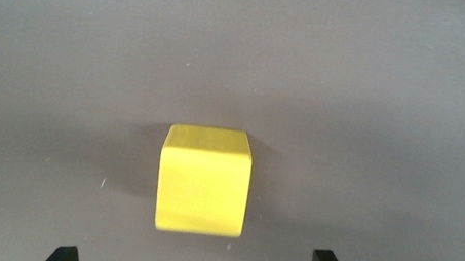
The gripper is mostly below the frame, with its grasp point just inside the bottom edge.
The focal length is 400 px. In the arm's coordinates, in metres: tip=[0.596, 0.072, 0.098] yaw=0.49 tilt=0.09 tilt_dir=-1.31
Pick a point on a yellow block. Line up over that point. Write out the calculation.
Yellow block: at (205, 164)
Going straight down, the gripper lands at: (206, 200)
Gap right in the image ~ 0.000 m
Gap up in the image ~ 0.021 m
Image right, in the arm's axes = (cos(yaw), sin(yaw)) = (cos(0.49), sin(0.49)) = (0.882, 0.471)
Image up, in the arm's axes = (-sin(yaw), cos(yaw)) = (-0.471, 0.882)
Move = gap right * image right + gap up * image up = 0.000 * (0.882, 0.471) + 0.021 * (-0.471, 0.882) = (-0.010, 0.019) m
Goal = tip + move = (0.596, 0.072) + (-0.010, 0.019) = (0.586, 0.091) m
Length of the move = sqrt((-0.010)**2 + 0.019**2) = 0.021 m
Lined up already (within 0.02 m)? 0.021 >= 0.02, so no
